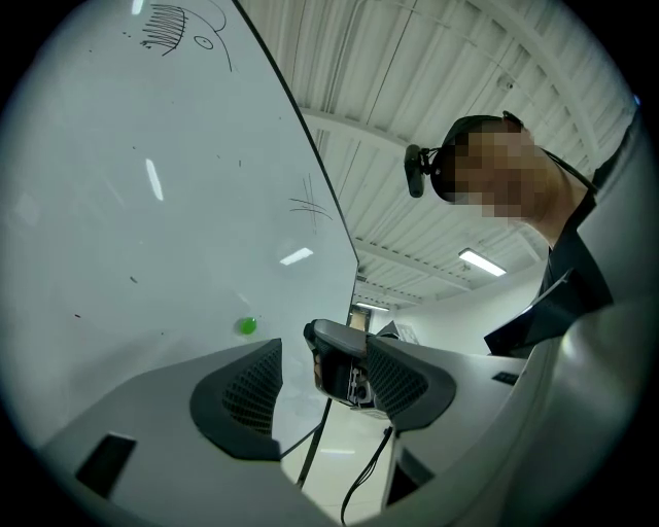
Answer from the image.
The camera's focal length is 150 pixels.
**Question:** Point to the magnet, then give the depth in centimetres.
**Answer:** <248, 326>, 23 cm

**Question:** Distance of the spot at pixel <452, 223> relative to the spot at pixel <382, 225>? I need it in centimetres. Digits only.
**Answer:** 101

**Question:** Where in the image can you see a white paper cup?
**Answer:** Not in view

